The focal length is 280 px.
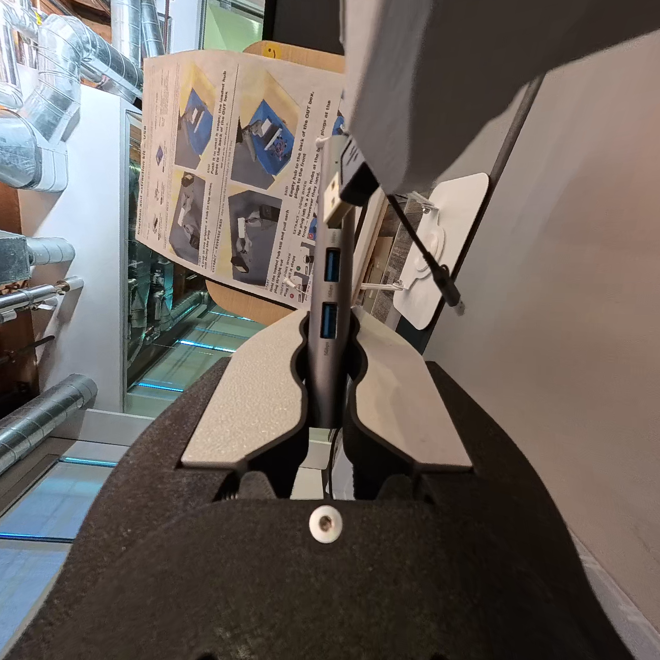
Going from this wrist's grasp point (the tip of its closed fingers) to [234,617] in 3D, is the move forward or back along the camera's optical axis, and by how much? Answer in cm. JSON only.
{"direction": "back", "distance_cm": 10.5}

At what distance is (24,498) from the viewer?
7.823 feet

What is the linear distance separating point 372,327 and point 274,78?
37.9cm

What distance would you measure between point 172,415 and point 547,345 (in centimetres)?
27.1

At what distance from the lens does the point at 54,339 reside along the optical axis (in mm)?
2639

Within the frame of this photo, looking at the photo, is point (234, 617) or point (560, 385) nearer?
point (234, 617)

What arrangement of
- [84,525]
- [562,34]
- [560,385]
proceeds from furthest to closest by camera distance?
[560,385]
[84,525]
[562,34]

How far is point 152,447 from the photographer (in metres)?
0.065

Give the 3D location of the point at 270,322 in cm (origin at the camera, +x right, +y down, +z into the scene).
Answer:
(-9.3, -1.2, 42.7)

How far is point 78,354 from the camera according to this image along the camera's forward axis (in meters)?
2.730

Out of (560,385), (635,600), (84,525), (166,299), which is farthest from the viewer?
(166,299)

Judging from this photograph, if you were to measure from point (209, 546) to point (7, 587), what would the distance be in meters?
3.381

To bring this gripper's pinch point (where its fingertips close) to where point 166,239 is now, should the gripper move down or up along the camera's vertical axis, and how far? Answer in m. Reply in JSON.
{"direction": "up", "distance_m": 0.142}

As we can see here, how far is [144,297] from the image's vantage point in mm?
3467

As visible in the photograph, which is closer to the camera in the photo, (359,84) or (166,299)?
(359,84)

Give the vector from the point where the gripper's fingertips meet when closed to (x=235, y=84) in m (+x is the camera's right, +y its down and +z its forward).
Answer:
(-0.117, -0.296, 0.200)

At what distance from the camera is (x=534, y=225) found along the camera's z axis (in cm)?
26.8

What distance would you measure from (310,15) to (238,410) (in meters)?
0.954

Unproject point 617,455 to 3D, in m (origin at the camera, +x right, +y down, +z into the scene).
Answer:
(0.177, 0.077, 0.170)

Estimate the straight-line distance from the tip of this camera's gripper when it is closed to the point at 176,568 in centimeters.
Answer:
11.3

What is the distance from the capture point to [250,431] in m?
0.070

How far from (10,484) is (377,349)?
3832 mm

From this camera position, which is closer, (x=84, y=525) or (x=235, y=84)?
(x=84, y=525)

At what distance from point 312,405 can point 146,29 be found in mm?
3973

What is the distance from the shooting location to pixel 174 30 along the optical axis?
2881mm

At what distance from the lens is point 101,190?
2250mm

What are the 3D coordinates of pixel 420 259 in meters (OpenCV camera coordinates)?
(0.150, -0.117, 0.458)
